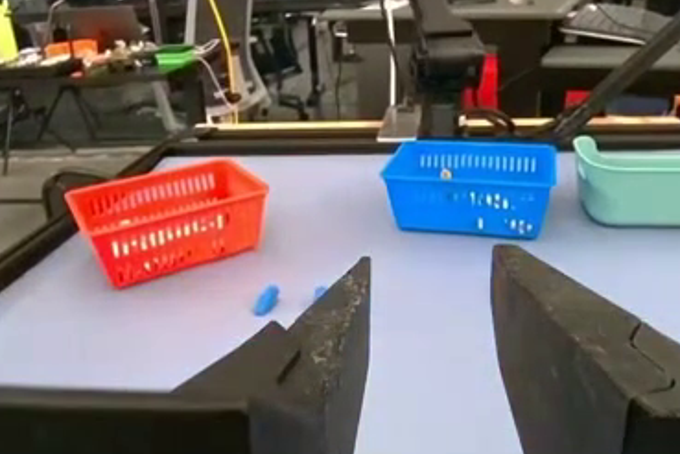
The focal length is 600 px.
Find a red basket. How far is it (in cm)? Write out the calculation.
Pixel: (166, 220)
Edge pixels: (92, 240), (265, 196)
Size in pixels = sqrt((265 - 92)^2 + (240 - 196)^2) = 179 px
Actual size: about 14.1 cm
Distance = focal length * actual size / size in pixels = 600 * 14.1 / 179 = 47.3 cm
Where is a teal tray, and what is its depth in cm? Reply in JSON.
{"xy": [642, 189], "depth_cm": 49.8}
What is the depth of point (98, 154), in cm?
356.5
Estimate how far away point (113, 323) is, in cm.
43.3
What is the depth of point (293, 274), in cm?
48.8
